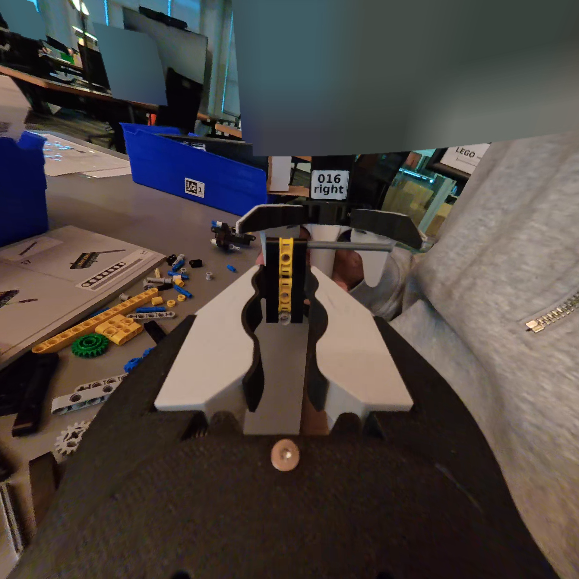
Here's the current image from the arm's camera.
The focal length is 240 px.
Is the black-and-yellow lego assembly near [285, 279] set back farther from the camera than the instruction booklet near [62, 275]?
no
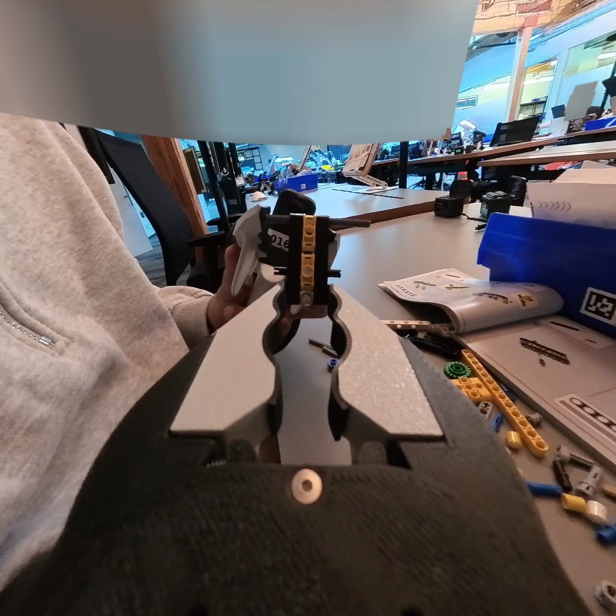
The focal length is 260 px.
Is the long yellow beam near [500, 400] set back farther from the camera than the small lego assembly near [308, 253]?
yes
